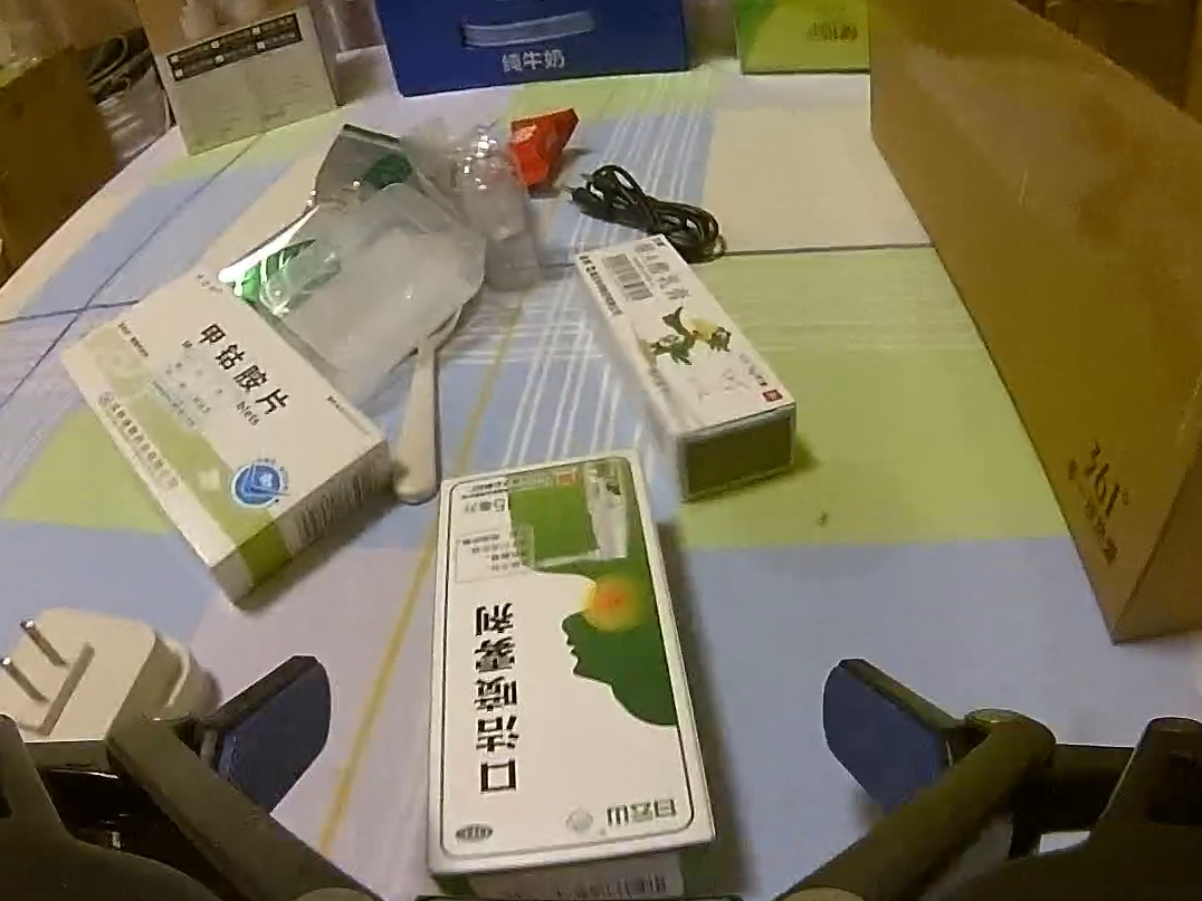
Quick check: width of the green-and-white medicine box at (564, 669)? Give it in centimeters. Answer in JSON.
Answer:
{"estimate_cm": 5.6}
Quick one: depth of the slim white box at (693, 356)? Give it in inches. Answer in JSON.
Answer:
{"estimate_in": 10.5}
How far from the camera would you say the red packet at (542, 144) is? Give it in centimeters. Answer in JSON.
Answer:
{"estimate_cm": 42.9}
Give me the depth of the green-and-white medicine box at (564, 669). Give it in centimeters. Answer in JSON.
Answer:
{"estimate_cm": 18.0}
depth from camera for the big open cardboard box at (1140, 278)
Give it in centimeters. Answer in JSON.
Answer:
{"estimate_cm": 15.7}
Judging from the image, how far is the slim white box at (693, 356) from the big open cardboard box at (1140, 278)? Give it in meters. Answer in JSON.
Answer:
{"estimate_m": 0.142}
